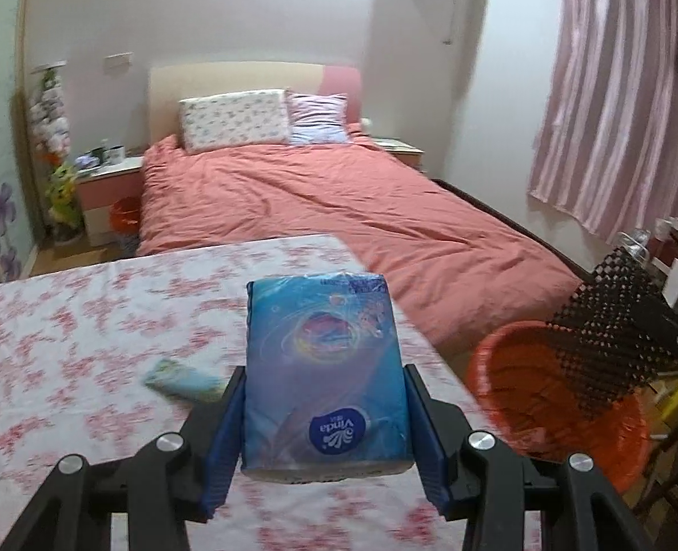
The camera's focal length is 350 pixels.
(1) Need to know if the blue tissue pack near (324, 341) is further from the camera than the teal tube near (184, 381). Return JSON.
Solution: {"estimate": false}
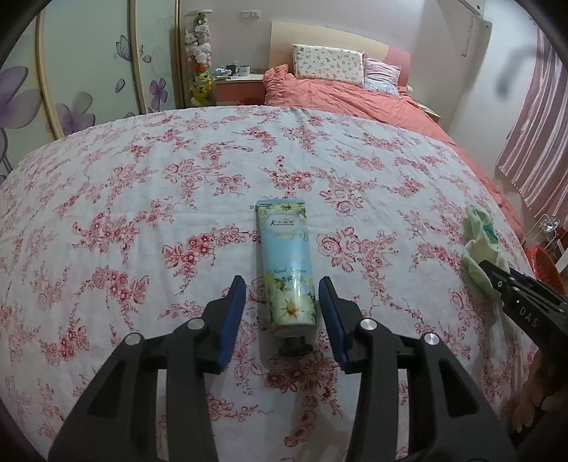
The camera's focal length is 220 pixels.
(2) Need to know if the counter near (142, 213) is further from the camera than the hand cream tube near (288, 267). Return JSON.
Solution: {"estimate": true}
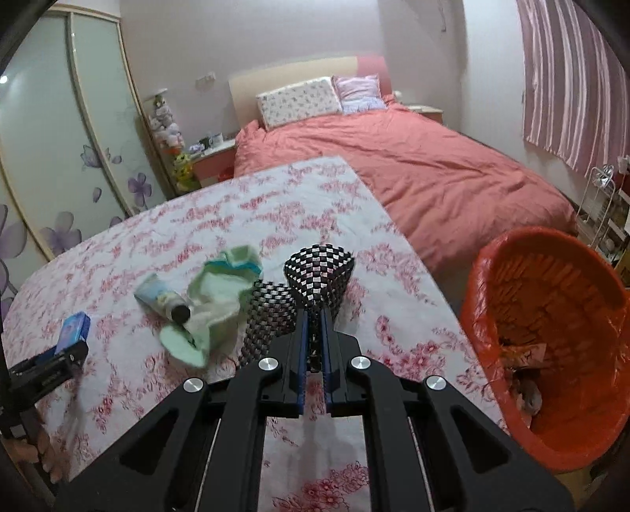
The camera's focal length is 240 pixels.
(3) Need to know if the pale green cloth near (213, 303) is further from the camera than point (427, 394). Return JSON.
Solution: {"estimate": true}
